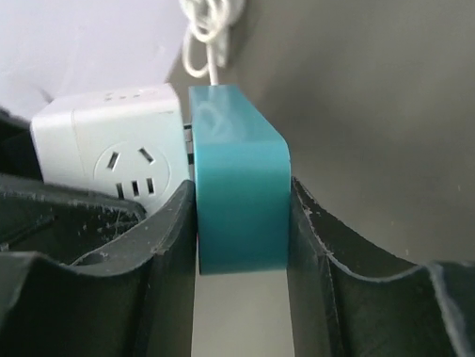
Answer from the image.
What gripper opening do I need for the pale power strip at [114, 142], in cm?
5.8 cm
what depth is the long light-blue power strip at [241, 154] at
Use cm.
12.2 cm
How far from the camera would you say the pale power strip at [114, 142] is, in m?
0.151 m
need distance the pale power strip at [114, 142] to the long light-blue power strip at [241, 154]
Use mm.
60 mm
